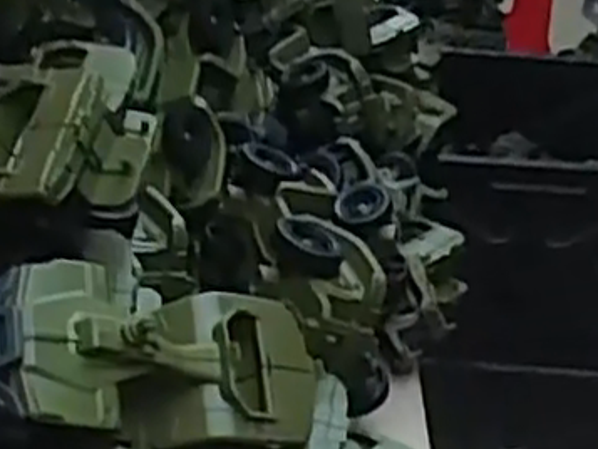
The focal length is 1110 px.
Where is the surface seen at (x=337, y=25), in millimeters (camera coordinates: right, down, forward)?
(39, -203, 1145)

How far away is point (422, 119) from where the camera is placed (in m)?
1.178

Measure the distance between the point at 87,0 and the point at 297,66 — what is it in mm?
298

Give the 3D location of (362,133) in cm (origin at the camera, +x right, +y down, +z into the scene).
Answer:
(5.6, -8.0, 98.7)

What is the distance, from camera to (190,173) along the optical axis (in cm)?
78.4

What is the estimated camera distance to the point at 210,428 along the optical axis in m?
0.531

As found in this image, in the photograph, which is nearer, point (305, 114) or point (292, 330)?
point (292, 330)

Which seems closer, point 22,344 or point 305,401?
point 22,344

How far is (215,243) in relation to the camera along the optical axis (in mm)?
765

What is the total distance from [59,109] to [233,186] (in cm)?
20.7

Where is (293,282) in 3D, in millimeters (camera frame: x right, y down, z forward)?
(-3, 34, 651)

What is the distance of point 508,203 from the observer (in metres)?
1.372

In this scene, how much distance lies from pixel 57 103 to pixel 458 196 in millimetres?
838

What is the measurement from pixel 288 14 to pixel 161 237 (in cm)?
45.0

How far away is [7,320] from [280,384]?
153 millimetres

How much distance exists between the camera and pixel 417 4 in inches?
108.64

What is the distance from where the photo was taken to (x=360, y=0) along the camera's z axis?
1.143m

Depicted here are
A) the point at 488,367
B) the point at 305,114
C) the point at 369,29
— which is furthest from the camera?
the point at 488,367

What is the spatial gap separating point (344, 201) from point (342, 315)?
0.549 ft

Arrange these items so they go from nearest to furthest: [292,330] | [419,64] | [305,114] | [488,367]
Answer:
[292,330] → [305,114] → [419,64] → [488,367]

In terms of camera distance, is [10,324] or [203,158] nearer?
[10,324]

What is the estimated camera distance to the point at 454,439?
1.545 m

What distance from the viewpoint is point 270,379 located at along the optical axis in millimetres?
556
